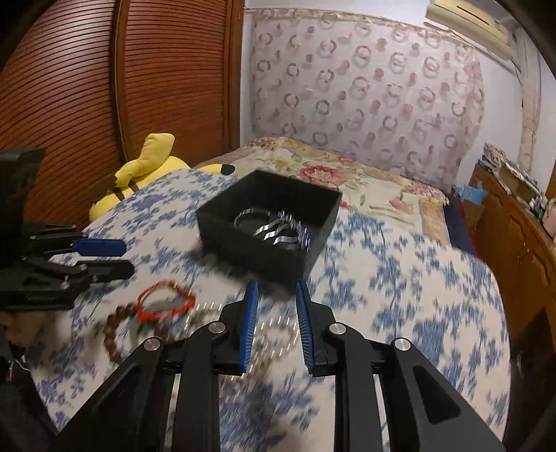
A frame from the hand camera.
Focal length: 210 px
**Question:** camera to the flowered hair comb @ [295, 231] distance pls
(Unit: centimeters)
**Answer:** approx. 26.8 cm

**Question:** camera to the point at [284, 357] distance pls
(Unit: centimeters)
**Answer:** approx. 16.0 cm

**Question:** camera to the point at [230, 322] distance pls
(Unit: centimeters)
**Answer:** approx. 8.5 cm

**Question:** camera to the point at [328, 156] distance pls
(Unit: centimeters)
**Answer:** approx. 132.0 cm

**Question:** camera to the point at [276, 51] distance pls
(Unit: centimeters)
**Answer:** approx. 153.0 cm

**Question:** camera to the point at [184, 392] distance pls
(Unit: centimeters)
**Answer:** approx. 4.5 cm

